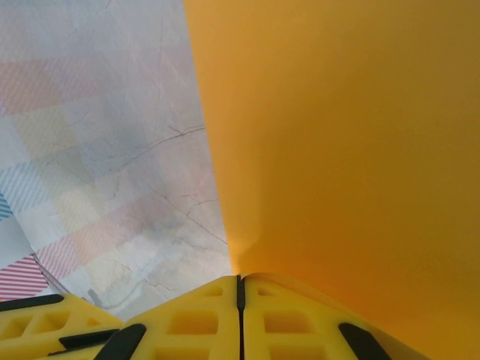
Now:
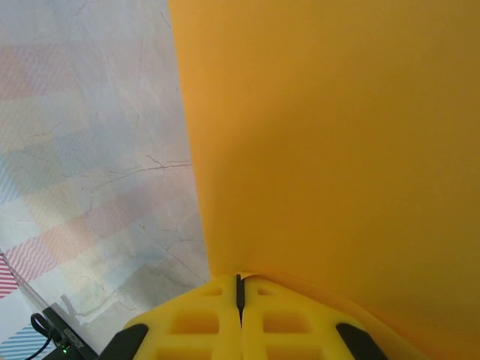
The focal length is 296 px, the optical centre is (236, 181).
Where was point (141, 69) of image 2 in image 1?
[161, 47]
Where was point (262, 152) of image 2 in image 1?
[265, 105]
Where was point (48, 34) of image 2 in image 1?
[81, 28]
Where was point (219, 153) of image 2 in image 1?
[229, 112]
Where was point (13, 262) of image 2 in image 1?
[43, 260]
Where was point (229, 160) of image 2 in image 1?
[238, 117]
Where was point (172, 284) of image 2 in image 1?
[192, 250]
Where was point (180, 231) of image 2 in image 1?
[198, 194]
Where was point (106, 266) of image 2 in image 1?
[131, 245]
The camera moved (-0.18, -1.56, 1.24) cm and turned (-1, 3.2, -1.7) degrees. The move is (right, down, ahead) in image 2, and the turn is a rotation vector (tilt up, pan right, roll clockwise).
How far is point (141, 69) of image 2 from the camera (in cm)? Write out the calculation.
Same point in image 1: (161, 47)
Lens distortion: small
With the camera's turn undone = (161, 47) rotated by (1, -3.2, 1.7) degrees = (147, 36)
Parallax in y = 36 - 69 = -33 px
Pixels from centre = 36 - 181 = -145 px
Depth = (focal length · move down - pixels from centre · move ahead) / parallax = (296 · (-1.56) - (-145) · 1.24) / (-33) = (-461.76 - (-179.8)) / (-33) = -281.96 / (-33) = 8.5 cm
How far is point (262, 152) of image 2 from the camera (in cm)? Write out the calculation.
Same point in image 1: (265, 105)
Lens distortion: small
With the camera's turn undone = (265, 105) rotated by (1, -3.2, 1.7) degrees = (251, 100)
Parallax in y = 100 - 152 = -52 px
Pixels from centre = 100 - 181 = -81 px
Depth = (focal length · move down - pixels from centre · move ahead) / parallax = (296 · (-1.56) - (-81) · 1.24) / (-52) = (-461.76 - (-100.44)) / (-52) = -361.32 / (-52) = 6.9 cm
